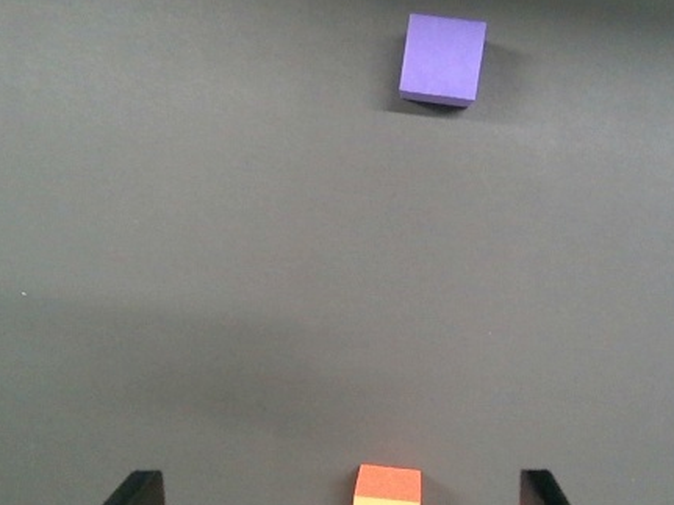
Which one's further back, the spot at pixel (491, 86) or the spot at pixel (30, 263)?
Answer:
The spot at pixel (30, 263).
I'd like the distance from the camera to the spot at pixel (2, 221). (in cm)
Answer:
61.7 centimeters.
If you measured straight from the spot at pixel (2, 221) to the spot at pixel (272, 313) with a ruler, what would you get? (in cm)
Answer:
28.5 centimeters.
